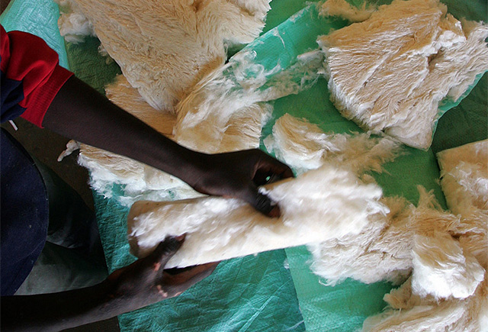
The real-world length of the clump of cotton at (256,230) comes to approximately 0.400 metres.
